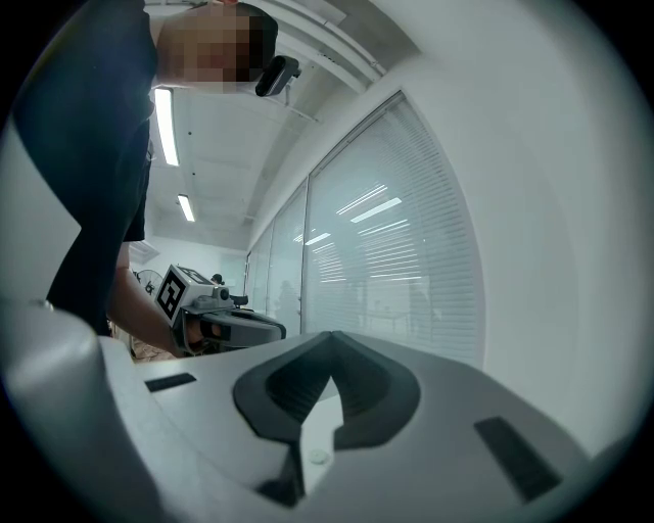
the point at <372, 245> distance from viewpoint (centimeters):
69
depth difference (the point at <223, 273> farther than the point at <259, 228>) (centimeters):
81
depth at the point at <439, 198> (centimeters):
47
the point at <294, 241> depth value (centimeters):
138
farther from viewpoint the point at <365, 201> vs the point at <222, 364>:
point at <365, 201>
straight-line distance the point at <259, 228> to the point at <223, 273> (centimeters):
204
